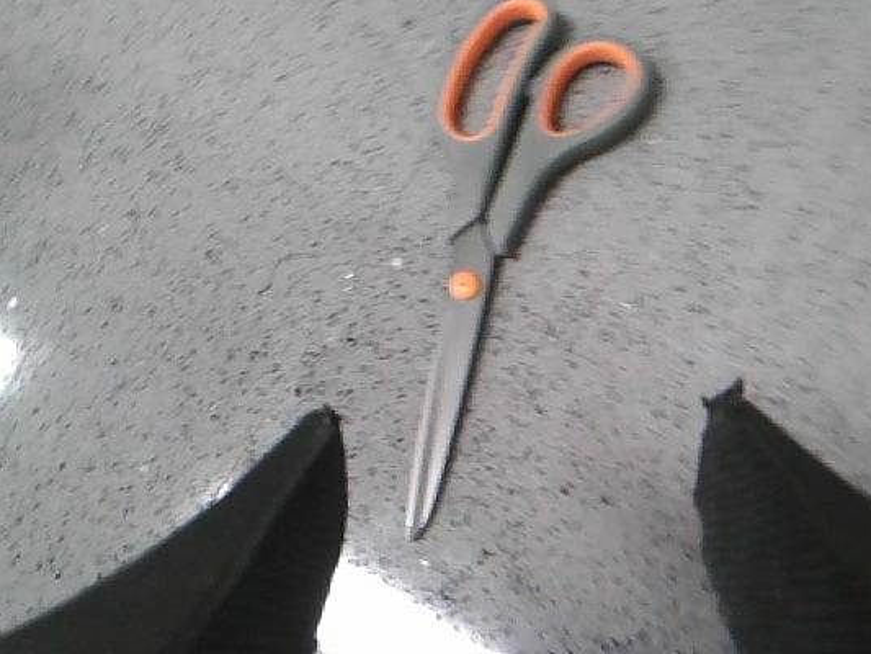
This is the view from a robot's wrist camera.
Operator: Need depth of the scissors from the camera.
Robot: 288 millimetres
